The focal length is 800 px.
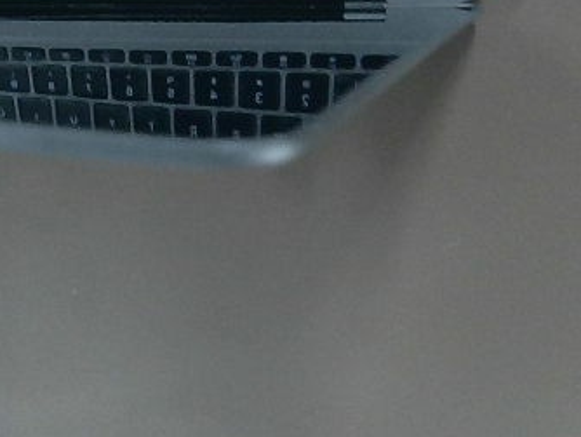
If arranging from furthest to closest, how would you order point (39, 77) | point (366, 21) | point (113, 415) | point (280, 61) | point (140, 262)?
point (113, 415) → point (140, 262) → point (366, 21) → point (280, 61) → point (39, 77)

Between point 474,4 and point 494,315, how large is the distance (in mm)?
113

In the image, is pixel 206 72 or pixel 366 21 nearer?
pixel 206 72

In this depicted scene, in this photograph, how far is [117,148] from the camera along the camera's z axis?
3.49 inches

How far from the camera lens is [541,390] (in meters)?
0.303

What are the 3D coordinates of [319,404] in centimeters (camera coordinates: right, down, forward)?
(1.2, 7.7, 33.4)

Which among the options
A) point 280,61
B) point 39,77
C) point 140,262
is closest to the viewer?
point 39,77

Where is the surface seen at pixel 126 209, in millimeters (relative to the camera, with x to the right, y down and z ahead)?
(-71, -4, 342)

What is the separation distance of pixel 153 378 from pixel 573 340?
176 mm

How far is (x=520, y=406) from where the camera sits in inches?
12.08

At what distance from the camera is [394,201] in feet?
0.997

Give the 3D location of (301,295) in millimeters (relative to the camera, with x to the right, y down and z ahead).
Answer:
(4, 31, 325)

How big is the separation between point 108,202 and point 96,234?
0.016 meters

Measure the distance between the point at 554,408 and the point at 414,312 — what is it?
0.060m

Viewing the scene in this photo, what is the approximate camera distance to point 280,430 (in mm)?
343

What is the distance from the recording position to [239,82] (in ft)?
0.456

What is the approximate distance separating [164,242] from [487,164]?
0.449ft

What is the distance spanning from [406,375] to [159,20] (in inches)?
6.61

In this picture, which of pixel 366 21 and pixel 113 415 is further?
pixel 113 415

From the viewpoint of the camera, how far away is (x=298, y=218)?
12.51 inches

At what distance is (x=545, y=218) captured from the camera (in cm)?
28.8

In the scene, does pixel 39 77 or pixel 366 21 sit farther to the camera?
pixel 366 21

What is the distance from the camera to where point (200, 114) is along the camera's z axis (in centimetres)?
10.6
